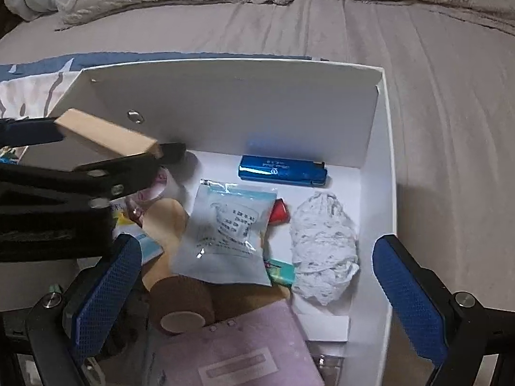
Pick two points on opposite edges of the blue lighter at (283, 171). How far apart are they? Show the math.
Physical size: about 8.2 cm
Edge pixels: (238, 167), (328, 175)
Size in the image = sqrt((328 - 238)^2 + (175 - 167)^2) = 90 px
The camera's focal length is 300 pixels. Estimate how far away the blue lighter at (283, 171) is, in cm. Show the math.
Depth = focal length * physical size / size in the image = 300 * 8.2 / 90 = 27.3 cm
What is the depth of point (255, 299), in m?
0.188
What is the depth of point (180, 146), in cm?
27.1
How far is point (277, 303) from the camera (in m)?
0.173
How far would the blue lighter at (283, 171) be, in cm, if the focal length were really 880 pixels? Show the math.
Depth = focal length * physical size / size in the image = 880 * 8.2 / 90 = 80.2 cm
